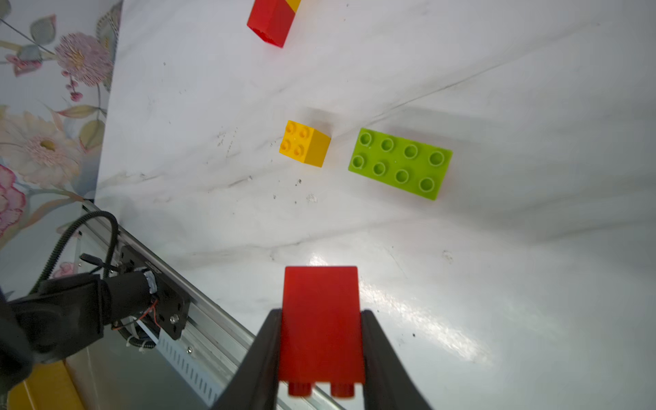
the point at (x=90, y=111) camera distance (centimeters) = 50.1
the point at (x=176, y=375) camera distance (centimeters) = 36.2
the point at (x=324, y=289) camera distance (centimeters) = 8.7
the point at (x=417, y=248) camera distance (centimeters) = 20.4
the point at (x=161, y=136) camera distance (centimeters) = 38.4
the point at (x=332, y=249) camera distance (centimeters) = 24.2
